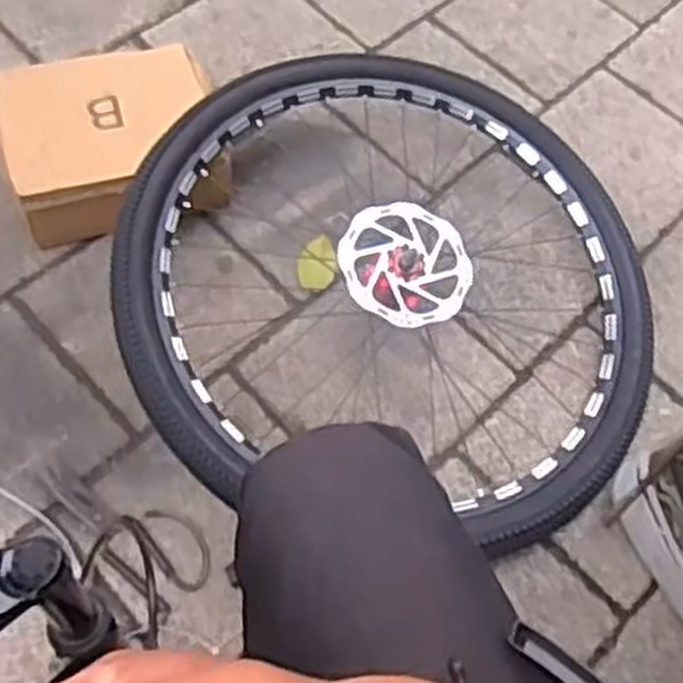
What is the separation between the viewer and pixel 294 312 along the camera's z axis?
113.2 cm

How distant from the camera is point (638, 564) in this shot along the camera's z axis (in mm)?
1042

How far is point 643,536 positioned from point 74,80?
865mm

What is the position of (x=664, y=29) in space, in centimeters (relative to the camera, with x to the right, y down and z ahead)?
(51.7, -50.0, 143.1)

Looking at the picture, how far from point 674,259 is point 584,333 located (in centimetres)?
17.7

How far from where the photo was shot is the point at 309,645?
1.914ft

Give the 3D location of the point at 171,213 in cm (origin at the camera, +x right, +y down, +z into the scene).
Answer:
(-19.3, -14.9, 106.4)

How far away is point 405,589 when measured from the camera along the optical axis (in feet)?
1.866

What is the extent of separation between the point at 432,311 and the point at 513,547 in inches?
10.45

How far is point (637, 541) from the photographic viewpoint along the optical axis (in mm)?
1049

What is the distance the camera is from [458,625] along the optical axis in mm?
562

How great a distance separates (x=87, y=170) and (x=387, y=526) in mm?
701

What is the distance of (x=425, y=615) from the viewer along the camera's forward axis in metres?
0.562

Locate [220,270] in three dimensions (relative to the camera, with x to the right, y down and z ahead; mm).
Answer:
(-151, -93, 1180)

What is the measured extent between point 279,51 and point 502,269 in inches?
18.84

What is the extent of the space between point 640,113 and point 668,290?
0.994 ft

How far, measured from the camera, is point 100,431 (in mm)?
1092

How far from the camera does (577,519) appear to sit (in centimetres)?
105.7
